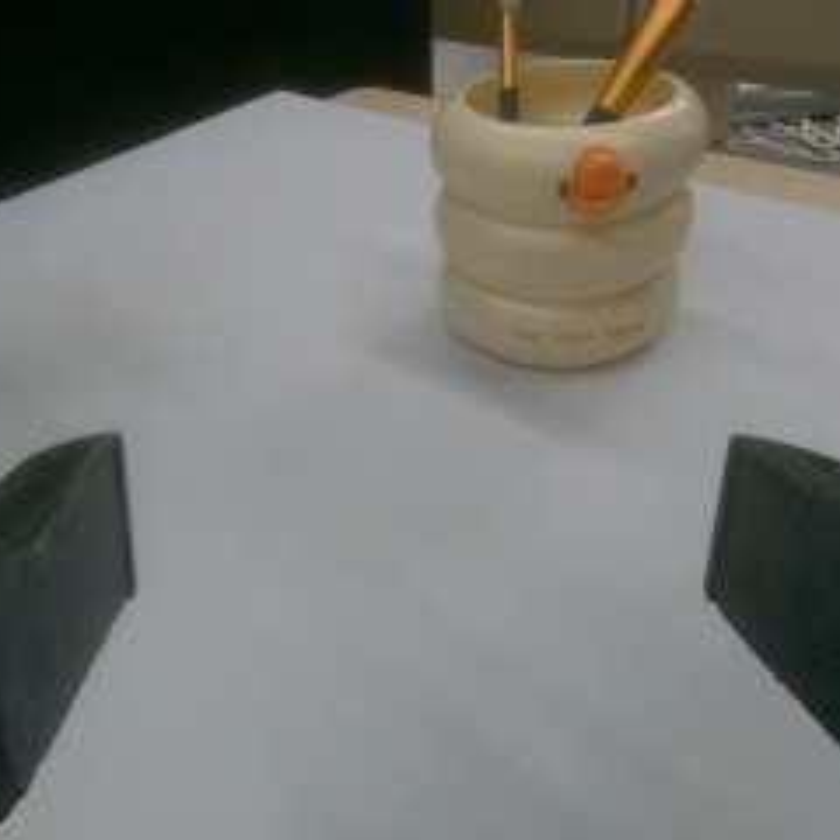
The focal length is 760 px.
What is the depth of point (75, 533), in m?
0.082
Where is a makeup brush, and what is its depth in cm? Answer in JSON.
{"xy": [642, 61], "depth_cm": 28.7}
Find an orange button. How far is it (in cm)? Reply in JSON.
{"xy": [593, 190], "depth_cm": 25.4}
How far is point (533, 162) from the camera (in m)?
0.259
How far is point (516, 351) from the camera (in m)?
0.309
